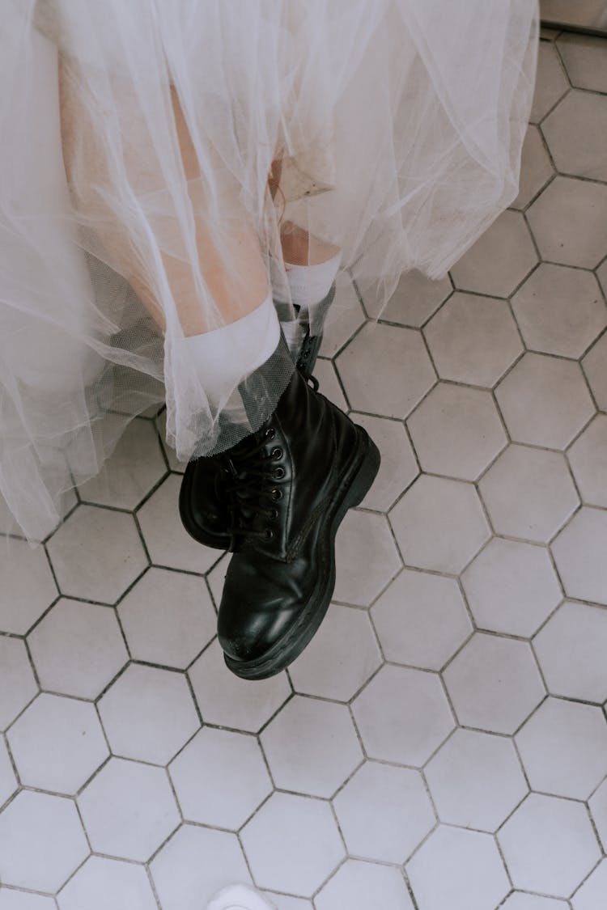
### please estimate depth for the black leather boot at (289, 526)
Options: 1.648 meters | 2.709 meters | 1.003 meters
1.003 meters

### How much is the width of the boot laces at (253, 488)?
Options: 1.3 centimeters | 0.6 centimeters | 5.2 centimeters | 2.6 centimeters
5.2 centimeters

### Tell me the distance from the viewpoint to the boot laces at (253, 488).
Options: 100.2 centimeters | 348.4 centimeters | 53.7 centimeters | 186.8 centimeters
100.2 centimeters

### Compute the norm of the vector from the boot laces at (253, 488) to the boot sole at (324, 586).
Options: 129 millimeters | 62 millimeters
129 millimeters

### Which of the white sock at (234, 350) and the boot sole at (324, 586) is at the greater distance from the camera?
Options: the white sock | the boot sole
the boot sole

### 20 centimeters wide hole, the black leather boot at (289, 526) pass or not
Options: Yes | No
Yes

